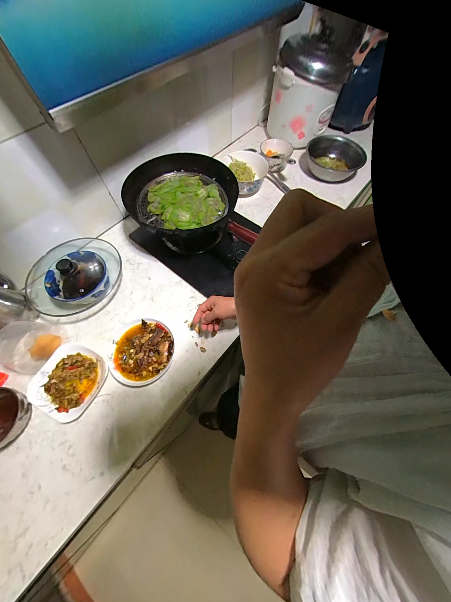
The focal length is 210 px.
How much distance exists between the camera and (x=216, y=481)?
103.4 cm

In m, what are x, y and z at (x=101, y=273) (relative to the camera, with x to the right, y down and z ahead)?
(-0.410, -0.090, 0.689)

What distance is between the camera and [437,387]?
5.27 inches

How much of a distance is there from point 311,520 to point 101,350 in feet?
1.742

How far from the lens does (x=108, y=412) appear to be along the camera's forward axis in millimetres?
490

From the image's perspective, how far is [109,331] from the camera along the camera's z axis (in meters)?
0.570

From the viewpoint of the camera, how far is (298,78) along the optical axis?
2.403ft

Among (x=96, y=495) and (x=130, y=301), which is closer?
(x=96, y=495)

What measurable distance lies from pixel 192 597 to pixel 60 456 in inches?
43.06

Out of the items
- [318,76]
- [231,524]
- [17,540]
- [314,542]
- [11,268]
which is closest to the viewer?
[314,542]

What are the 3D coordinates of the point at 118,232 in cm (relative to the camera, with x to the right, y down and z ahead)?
(-37.5, -23.9, 72.9)

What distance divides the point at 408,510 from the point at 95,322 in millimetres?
660

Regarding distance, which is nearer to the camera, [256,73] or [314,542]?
[314,542]

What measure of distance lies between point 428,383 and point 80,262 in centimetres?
76.1

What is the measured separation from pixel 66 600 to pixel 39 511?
3.191 ft

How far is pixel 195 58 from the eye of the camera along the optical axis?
48.0cm

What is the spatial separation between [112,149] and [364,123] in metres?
1.078

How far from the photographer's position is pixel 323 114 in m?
0.807

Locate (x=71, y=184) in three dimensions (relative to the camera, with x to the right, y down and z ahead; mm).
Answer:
(-424, -320, 574)

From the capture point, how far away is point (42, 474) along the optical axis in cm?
44.0

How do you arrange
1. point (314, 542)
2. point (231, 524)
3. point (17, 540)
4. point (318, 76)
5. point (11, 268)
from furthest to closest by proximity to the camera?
point (231, 524) → point (318, 76) → point (11, 268) → point (17, 540) → point (314, 542)

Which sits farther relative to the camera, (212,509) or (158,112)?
(212,509)

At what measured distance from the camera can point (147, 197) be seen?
2.046 ft
